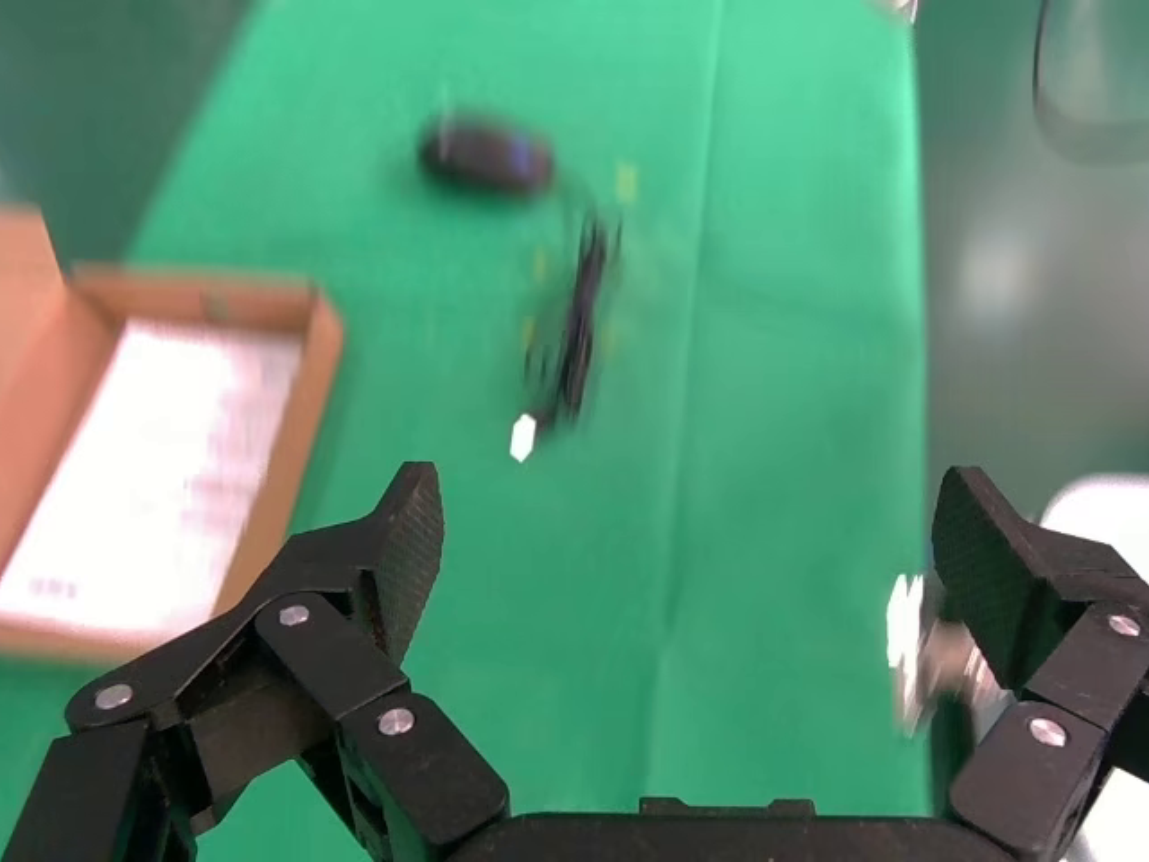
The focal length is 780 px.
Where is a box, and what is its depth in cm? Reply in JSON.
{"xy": [2, 331], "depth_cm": 47.3}
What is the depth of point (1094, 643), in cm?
10.2
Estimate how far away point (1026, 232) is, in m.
0.58
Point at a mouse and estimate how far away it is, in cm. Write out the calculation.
Pixel: (478, 153)
Edge pixels: (420, 143), (554, 167)
Size in pixels = sqrt((554 - 420)**2 + (167 - 143)**2) = 136 px
Physical size ~ 9.8 cm
Distance = focal length * physical size / size in pixels = 780 * 9.8 / 136 = 56.2 cm
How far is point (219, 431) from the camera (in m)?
0.49
